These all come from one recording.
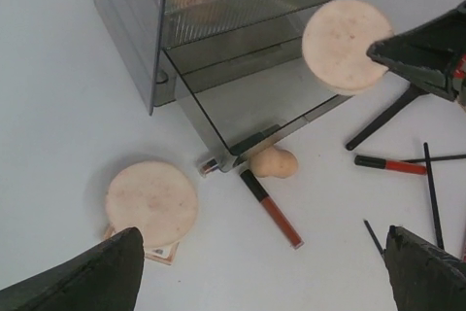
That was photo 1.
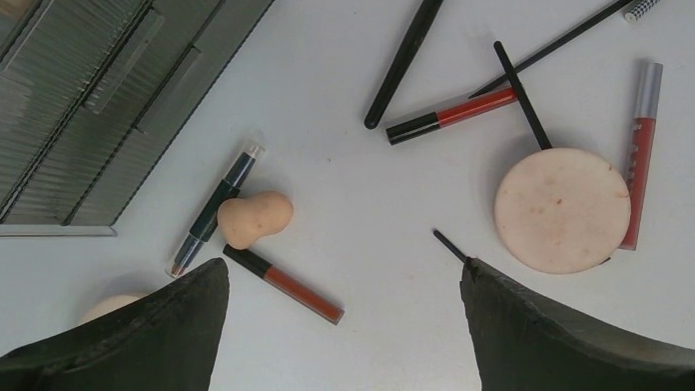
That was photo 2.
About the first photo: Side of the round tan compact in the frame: right.
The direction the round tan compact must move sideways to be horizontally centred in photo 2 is left.
